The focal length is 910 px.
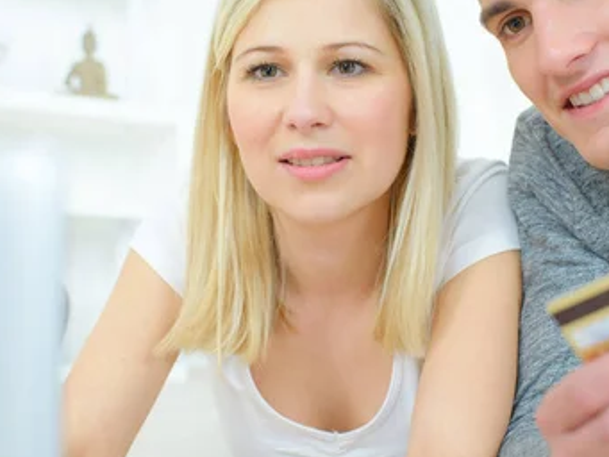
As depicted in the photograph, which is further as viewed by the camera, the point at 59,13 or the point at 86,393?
the point at 59,13

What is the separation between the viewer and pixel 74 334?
136 inches

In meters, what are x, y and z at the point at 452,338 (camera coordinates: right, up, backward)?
(0.18, -0.13, -1.11)

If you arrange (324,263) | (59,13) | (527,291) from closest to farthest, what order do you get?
1. (527,291)
2. (324,263)
3. (59,13)

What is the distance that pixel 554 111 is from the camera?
1.11 m

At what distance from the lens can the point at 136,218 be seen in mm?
3293

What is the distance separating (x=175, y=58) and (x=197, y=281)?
2.51 metres

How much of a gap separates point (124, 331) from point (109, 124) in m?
2.13

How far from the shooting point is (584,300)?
0.58 m

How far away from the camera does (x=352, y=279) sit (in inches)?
53.4

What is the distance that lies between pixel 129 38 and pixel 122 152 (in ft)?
1.46

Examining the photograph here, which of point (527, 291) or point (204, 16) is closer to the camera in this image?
point (527, 291)

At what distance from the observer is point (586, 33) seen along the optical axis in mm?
1051

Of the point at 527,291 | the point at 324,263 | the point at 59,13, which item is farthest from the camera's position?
the point at 59,13

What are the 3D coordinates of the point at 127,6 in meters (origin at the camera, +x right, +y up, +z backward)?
(-0.68, 0.86, -3.51)

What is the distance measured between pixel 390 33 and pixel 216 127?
12.0 inches

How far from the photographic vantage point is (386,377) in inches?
51.2

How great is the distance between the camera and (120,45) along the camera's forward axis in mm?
3548

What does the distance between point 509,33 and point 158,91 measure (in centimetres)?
265

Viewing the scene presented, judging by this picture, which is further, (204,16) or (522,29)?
(204,16)

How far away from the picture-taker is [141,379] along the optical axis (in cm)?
127

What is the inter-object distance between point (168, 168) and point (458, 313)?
2.38 m

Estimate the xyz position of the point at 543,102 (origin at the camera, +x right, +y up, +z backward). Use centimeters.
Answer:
(30, 16, -111)
